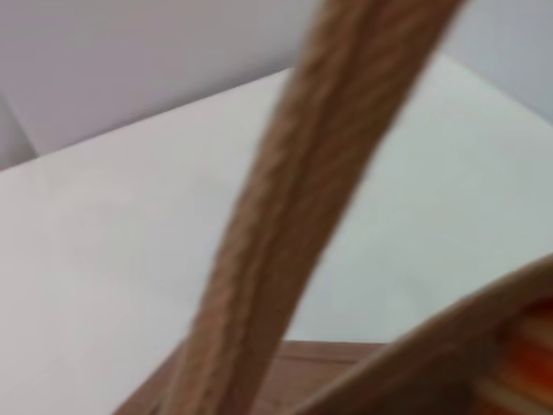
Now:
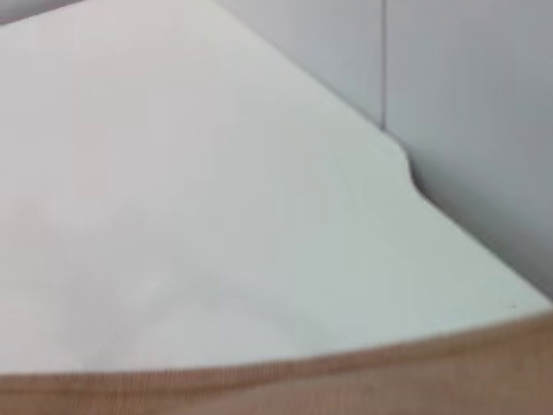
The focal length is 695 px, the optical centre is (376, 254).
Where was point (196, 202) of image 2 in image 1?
[444, 250]
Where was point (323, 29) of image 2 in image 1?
out of view
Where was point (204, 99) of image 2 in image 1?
[445, 147]
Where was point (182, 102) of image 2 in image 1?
[424, 150]
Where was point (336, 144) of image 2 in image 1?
out of view
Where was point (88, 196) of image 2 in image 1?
[341, 243]
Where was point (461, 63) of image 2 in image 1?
out of view
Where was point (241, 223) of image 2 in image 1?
[492, 273]
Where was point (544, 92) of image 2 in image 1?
out of view
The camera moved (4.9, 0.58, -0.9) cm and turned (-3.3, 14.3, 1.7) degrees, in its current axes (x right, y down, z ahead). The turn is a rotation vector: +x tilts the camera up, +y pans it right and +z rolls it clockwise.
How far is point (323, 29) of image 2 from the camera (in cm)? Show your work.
Same point in image 1: out of view, so can't triangulate
Depth by eye ≈ 53.3 cm
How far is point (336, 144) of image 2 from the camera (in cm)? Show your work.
Same point in image 1: out of view, so can't triangulate
Depth by eye ≈ 50.8 cm
